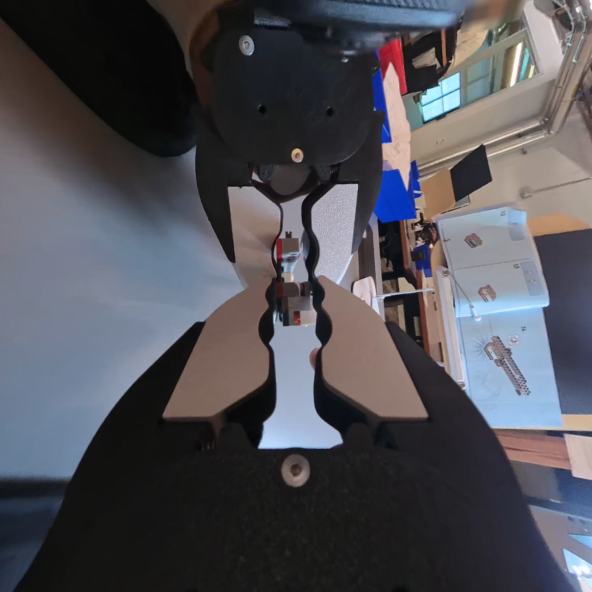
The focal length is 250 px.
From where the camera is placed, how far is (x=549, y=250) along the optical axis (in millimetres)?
403

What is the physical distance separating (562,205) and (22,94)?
17.909 feet

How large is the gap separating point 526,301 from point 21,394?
1.842 feet

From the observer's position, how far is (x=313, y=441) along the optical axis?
30.3 centimetres

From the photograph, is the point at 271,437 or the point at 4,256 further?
the point at 271,437

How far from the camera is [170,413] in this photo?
0.06 m

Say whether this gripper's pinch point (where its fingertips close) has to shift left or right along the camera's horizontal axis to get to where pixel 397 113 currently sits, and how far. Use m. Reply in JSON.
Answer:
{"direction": "right", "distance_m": 0.256}

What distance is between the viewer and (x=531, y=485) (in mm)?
2578

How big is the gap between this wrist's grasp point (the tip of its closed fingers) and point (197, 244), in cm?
10.0

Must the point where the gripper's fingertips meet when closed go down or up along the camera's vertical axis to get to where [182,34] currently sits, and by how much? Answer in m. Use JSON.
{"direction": "up", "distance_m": 0.126}

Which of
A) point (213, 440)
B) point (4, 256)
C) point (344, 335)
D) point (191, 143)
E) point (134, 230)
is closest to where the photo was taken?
point (213, 440)

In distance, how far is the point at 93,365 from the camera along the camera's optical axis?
132 mm

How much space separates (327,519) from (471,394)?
487 mm

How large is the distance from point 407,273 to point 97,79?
1.85 meters

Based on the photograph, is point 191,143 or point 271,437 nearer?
point 191,143

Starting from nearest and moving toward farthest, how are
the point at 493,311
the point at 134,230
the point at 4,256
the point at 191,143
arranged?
the point at 4,256, the point at 134,230, the point at 191,143, the point at 493,311

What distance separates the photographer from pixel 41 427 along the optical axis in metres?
0.11

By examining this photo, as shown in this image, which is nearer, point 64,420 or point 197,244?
point 64,420

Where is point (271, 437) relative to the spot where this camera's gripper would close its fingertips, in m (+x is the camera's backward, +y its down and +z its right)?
(-0.097, 0.145, -0.023)

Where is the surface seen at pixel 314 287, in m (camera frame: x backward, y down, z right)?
(-0.126, -0.004, 0.009)

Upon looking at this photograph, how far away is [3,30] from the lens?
0.12 meters

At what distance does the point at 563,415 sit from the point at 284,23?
0.59m

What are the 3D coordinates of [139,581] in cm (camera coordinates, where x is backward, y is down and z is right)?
(-3.7, 4.3, -2.3)

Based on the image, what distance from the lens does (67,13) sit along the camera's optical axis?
0.13 meters

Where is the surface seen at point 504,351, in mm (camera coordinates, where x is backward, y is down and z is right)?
(-408, 91, 343)

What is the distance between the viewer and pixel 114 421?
6.2 cm

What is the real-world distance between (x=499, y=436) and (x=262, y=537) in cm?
285.8
